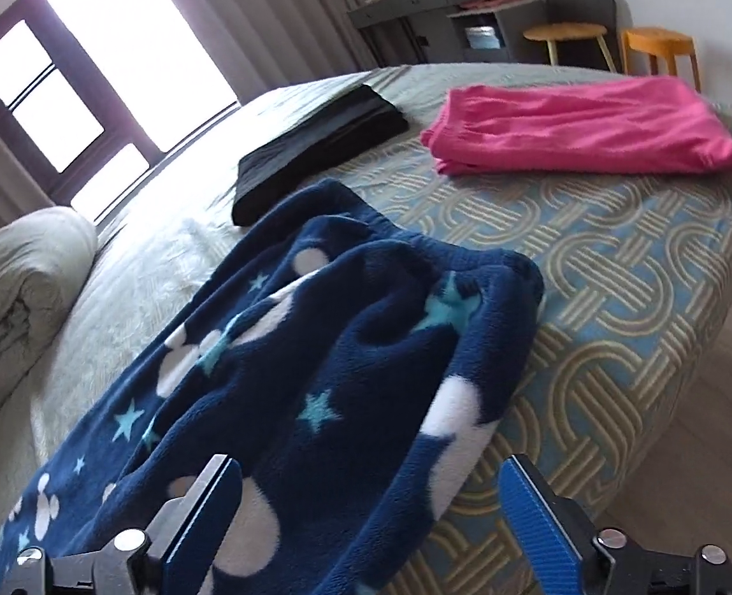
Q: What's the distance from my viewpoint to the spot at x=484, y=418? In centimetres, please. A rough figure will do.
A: 15
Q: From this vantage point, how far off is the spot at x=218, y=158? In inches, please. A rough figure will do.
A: 37
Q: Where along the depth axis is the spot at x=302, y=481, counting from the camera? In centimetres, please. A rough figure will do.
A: 18
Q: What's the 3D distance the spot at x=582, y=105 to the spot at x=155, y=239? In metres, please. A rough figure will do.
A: 0.77
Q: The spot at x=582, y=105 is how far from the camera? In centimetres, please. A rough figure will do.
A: 31
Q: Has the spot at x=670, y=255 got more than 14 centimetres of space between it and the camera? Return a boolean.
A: true
